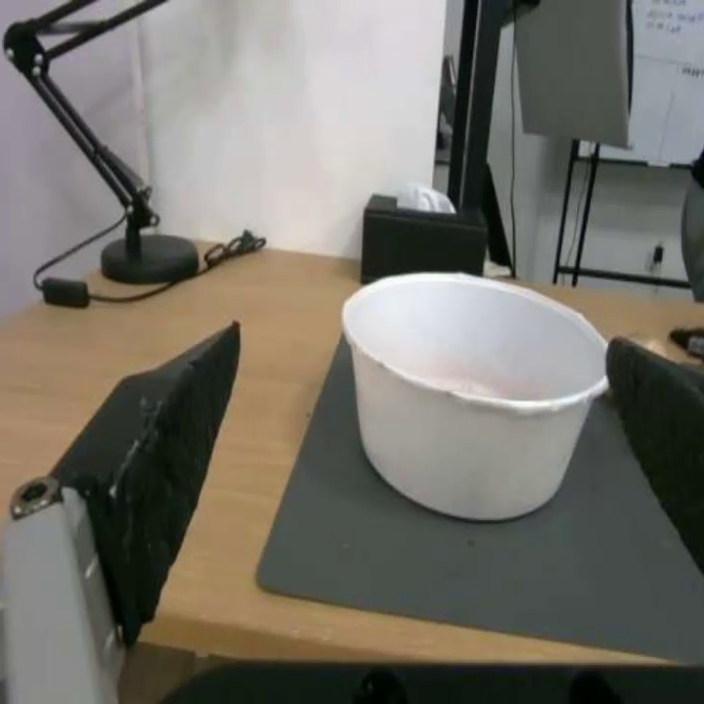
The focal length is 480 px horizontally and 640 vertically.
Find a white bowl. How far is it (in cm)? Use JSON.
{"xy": [481, 374], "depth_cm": 50.7}
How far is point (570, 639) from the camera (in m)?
0.287
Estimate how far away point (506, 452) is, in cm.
32.5
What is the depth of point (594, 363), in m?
0.395
